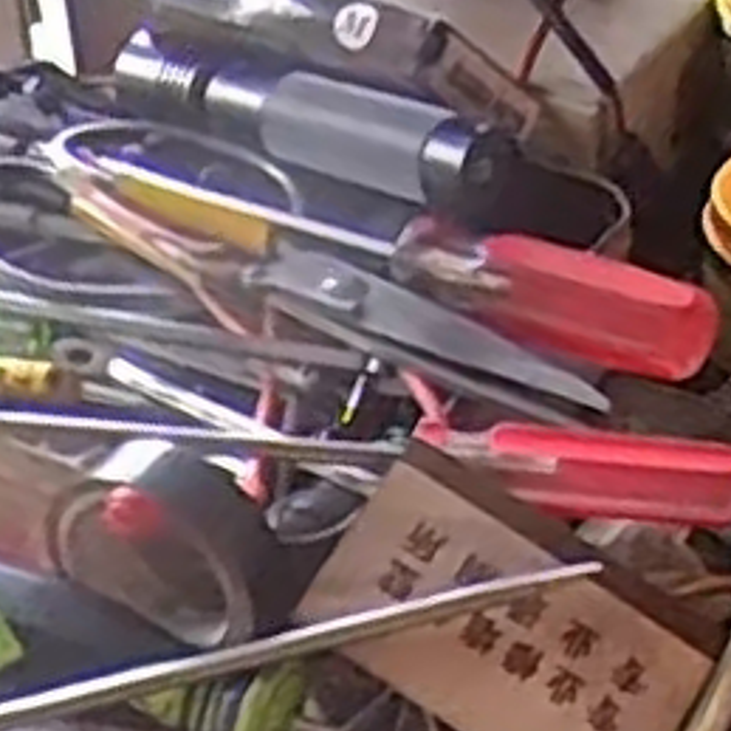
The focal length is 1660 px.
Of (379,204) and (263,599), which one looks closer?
(263,599)

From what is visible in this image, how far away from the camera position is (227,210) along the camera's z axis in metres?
0.51

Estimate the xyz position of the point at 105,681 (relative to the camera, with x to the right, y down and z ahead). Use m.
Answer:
(-0.059, 0.072, 0.377)

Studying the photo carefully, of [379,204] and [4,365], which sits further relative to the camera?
[379,204]

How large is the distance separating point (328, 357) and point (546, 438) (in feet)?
0.26

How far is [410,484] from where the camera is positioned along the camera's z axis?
39.5 centimetres

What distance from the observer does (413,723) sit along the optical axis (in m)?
0.38

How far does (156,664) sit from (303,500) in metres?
0.07

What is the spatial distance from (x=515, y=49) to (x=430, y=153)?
127mm

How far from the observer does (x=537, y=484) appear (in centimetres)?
40.3

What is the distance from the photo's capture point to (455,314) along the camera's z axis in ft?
1.51

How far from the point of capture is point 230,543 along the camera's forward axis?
0.39 m

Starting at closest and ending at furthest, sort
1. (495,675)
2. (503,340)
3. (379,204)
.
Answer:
(495,675)
(503,340)
(379,204)

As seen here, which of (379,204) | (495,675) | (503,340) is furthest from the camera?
(379,204)

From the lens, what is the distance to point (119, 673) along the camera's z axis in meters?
0.38

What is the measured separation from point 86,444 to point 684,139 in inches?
11.47

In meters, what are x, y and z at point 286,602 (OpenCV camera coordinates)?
(-0.019, 0.056, 0.393)

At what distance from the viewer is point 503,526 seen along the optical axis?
0.39m

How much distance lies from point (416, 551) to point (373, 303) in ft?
0.32

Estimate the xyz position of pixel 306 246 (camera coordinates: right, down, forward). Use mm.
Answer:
(-17, -35, 489)

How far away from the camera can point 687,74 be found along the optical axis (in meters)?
0.61

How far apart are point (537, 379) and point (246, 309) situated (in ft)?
0.29
